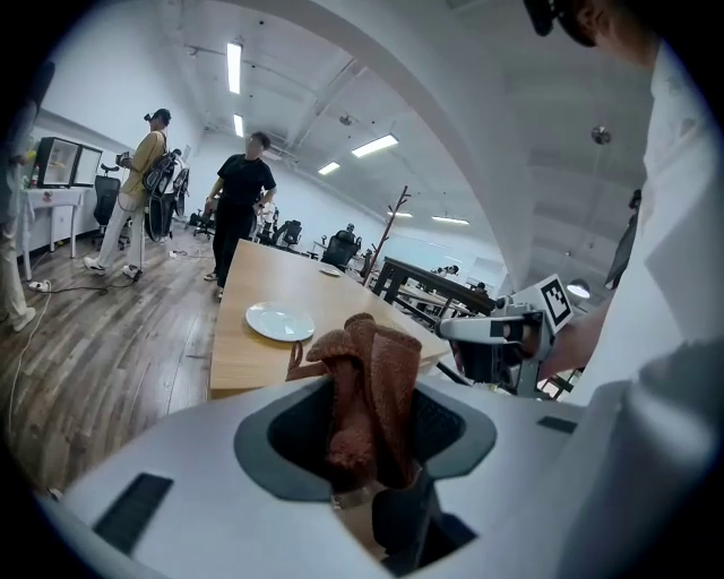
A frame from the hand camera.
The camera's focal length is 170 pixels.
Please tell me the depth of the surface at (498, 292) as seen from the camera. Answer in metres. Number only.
4.21
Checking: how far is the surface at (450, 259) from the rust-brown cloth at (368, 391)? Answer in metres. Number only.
6.10
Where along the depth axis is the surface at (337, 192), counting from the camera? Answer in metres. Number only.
5.87
